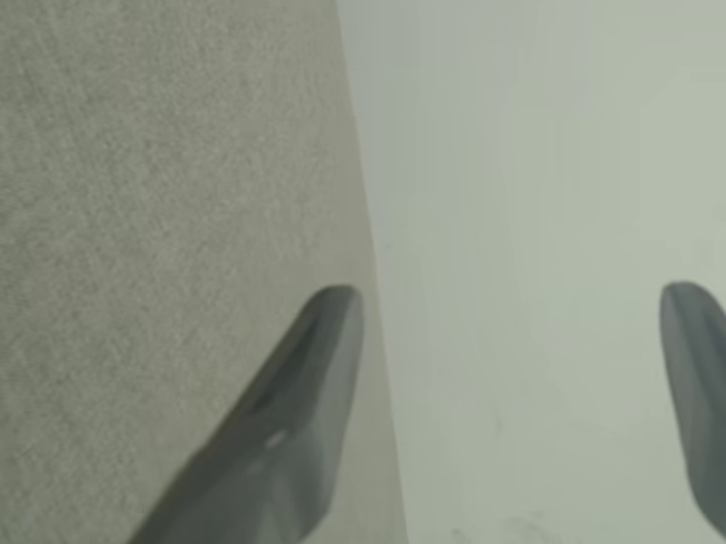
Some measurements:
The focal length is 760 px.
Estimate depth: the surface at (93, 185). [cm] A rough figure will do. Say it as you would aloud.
twenty-one centimetres

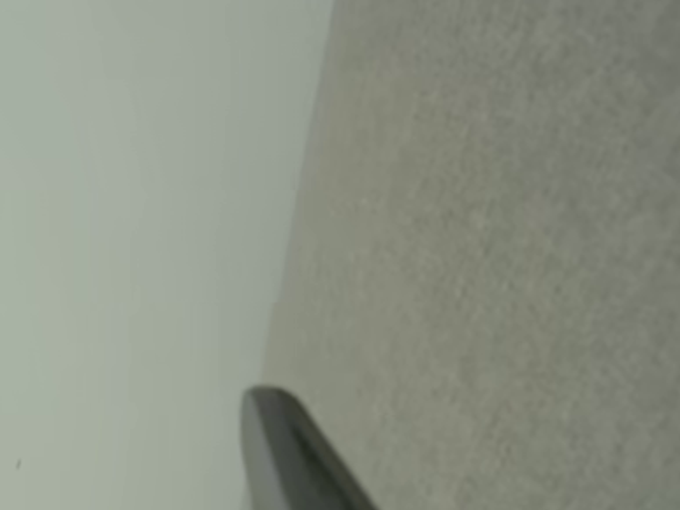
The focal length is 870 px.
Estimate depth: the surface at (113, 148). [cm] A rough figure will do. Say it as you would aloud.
sixty-one centimetres

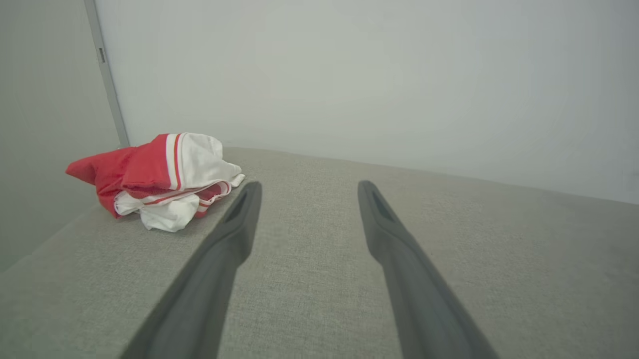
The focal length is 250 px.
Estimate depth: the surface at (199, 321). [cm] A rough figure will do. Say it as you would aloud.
six centimetres

